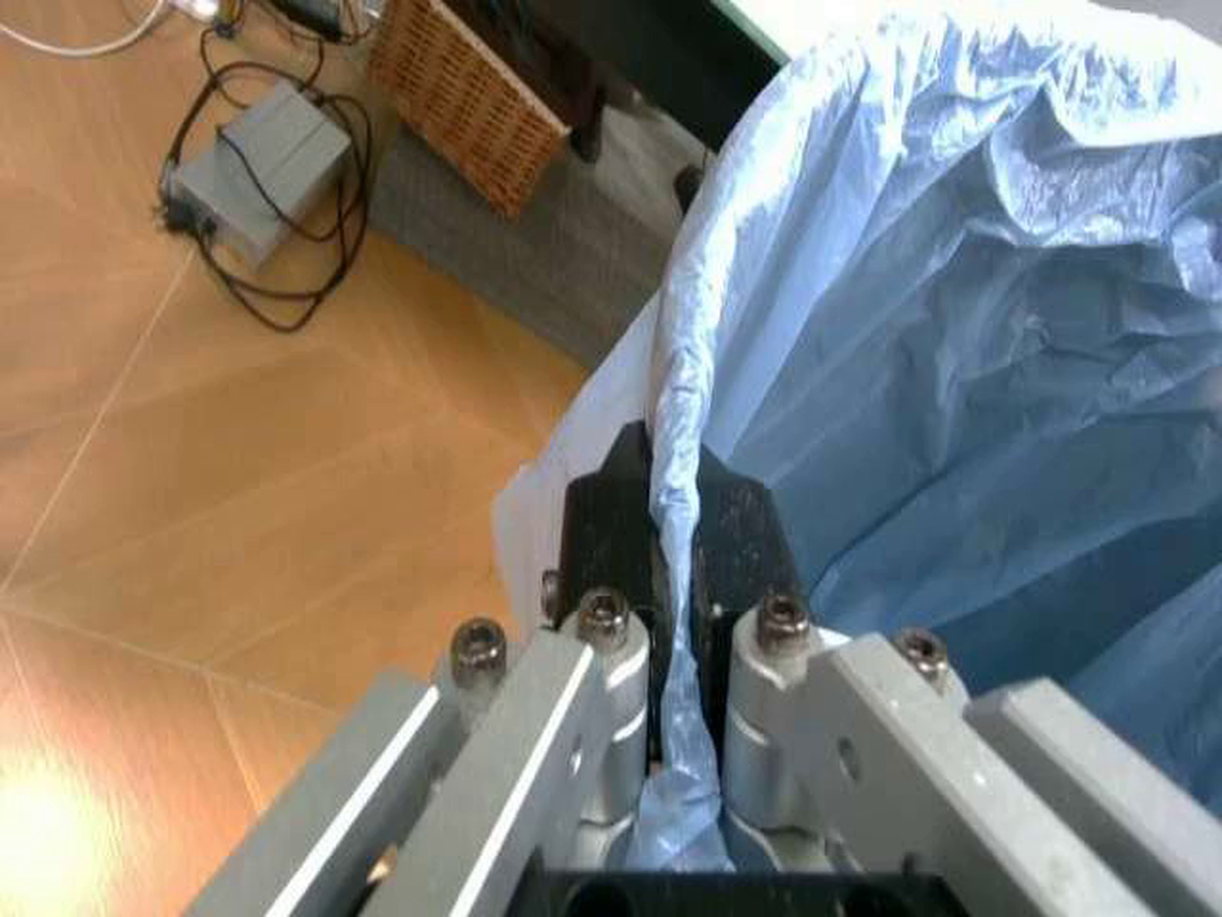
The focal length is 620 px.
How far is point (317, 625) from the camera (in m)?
0.772
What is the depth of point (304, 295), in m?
0.925
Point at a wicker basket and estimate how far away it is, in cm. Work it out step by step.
Position in the image: (455, 94)
Edge pixels: (424, 137), (499, 61)
Apparent span = sqrt((499 - 424)^2 + (137 - 61)^2) = 107 px
True span: about 16.8 cm
Depth = focal length * true span / apparent span = 620 * 16.8 / 107 = 97.3 cm
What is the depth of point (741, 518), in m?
0.105
